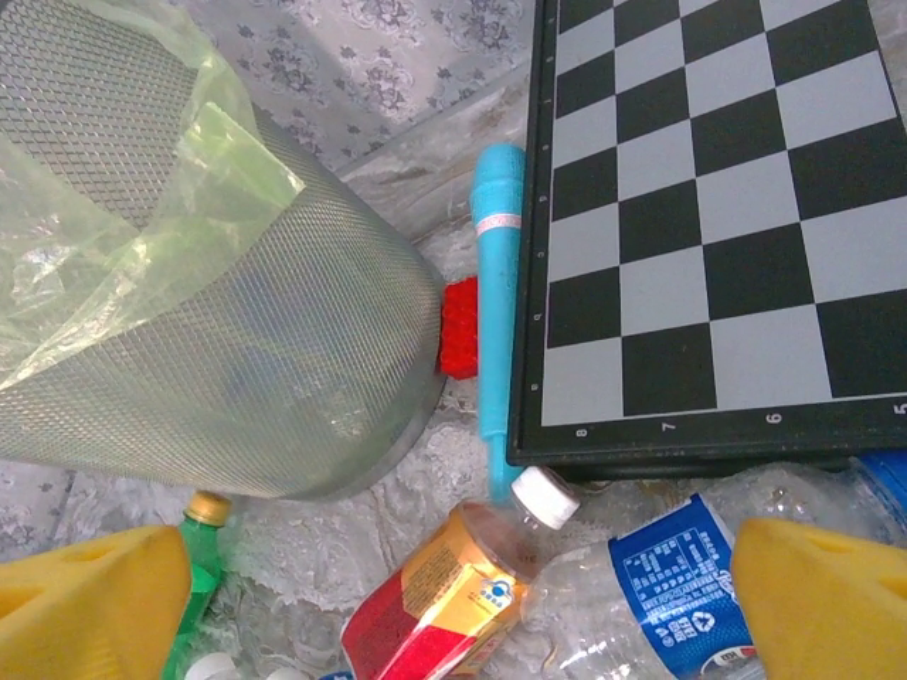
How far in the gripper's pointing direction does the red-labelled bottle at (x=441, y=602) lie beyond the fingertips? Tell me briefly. Roughly 104 millimeters.
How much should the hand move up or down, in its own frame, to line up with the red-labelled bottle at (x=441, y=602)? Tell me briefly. About 139 millimeters down.
